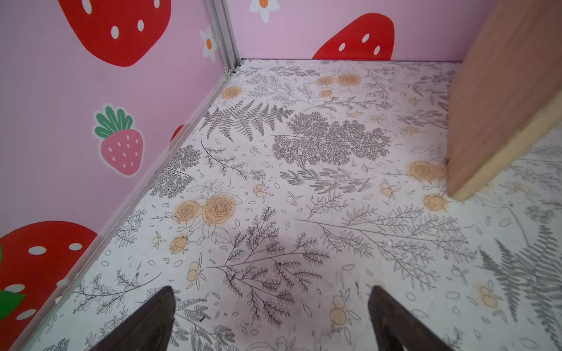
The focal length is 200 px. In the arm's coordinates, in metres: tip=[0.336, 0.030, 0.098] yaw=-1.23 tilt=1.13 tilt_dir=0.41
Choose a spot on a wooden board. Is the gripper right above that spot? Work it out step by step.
Wooden board: at (506, 85)
Where the gripper would land: (286, 320)
Gap right in the image ≈ 0.193 m
Gap up in the image ≈ 0.138 m
Image right, in the arm's axes = (cos(yaw), sin(yaw)) = (cos(-1.23), sin(-1.23)) = (0.334, -0.942)
Image up, in the arm's axes = (-sin(yaw), cos(yaw)) = (0.942, 0.334)
Move = gap right × image right + gap up × image up = 0.193 × (0.334, -0.942) + 0.138 × (0.942, 0.334) = (0.194, -0.136) m
Goal = tip + move = (0.336, 0.030) + (0.194, -0.136) = (0.530, -0.106) m
Distance to move = √(0.194² + (-0.136)²) = 0.237 m
Lined up (within 0.02 m)? 0.237 ≥ 0.02, so no
